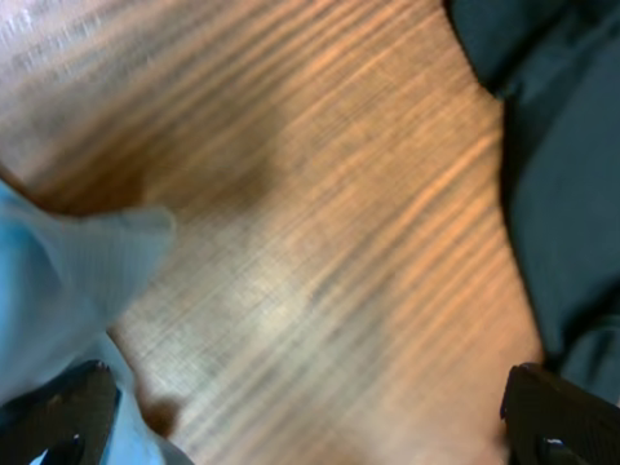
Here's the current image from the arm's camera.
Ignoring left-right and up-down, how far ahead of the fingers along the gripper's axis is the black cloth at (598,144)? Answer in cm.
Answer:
~12.7 cm
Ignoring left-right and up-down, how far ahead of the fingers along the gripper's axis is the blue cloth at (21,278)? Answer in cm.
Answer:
~1.3 cm
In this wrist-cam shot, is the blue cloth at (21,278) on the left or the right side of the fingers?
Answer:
Left
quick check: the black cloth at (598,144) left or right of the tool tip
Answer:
Right
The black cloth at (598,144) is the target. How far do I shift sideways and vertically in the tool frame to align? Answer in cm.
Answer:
Right by 13.7 cm / up by 2.7 cm
